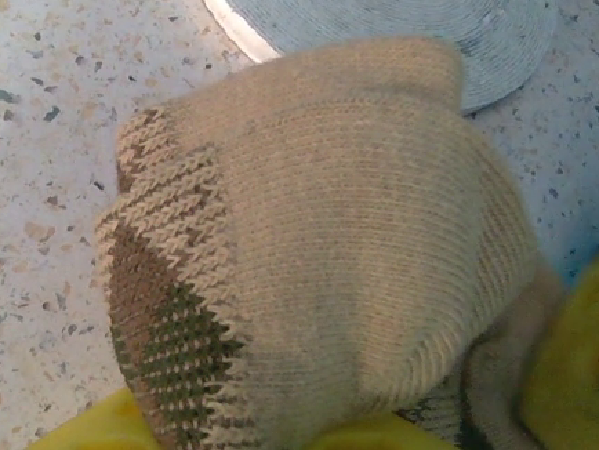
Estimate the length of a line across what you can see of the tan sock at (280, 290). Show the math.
True size ~ 5.4 cm
Opposite edges: (120, 364), (513, 185)
Size in pixels = sqrt((513 - 120)**2 + (364 - 185)**2) = 432 px
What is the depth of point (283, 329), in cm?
5.9
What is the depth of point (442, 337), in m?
0.062
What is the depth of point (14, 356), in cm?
10.5
